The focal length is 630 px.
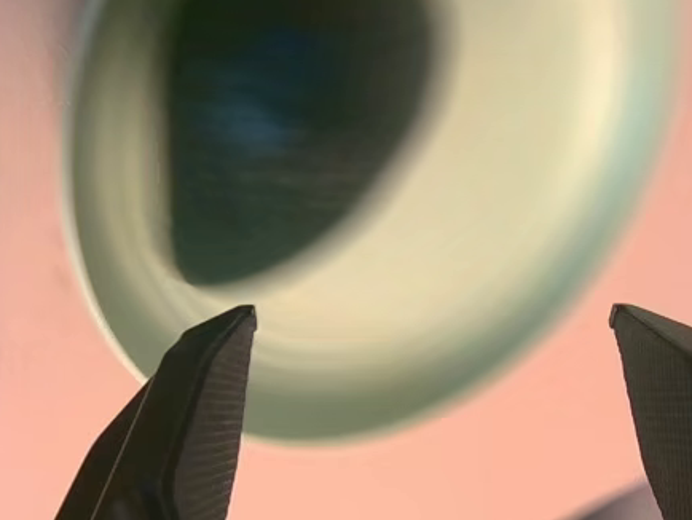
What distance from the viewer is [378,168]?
19.7cm

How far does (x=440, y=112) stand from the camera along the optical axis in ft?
0.64

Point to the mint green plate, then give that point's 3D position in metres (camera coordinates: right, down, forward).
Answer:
(565, 147), at (0.080, -0.041, 0.227)

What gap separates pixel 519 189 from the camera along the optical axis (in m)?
0.23

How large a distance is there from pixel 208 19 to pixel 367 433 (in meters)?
0.15

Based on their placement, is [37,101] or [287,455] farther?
[287,455]

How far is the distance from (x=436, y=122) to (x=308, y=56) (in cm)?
4.8

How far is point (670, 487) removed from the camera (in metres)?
0.10

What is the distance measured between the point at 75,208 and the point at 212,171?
0.04 m

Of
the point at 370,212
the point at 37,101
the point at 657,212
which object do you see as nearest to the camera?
the point at 37,101

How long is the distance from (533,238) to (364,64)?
10.6 cm

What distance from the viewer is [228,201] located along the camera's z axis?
182 mm

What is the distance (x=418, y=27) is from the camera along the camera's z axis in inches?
6.97

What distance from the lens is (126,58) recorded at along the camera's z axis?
0.15 m

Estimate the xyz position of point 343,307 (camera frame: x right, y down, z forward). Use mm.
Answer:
(-1, 17, 219)

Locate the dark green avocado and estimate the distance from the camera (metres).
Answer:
(294,83), 0.171 metres

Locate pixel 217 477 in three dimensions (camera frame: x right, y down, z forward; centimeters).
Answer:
(-2.0, 3.5, 10.0)

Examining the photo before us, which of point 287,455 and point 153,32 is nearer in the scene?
point 153,32

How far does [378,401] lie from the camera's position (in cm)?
23.9
